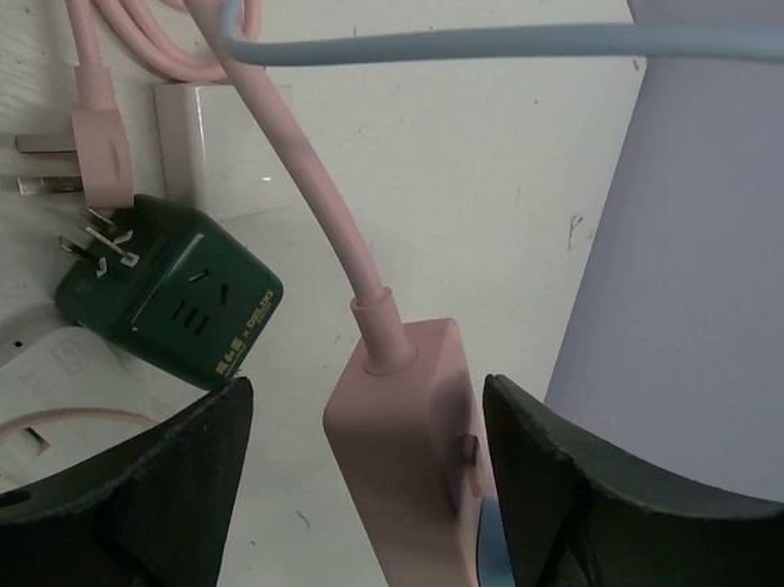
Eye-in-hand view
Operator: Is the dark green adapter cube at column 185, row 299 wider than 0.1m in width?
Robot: No.
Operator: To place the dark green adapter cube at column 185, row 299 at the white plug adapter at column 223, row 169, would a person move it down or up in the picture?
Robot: Up.
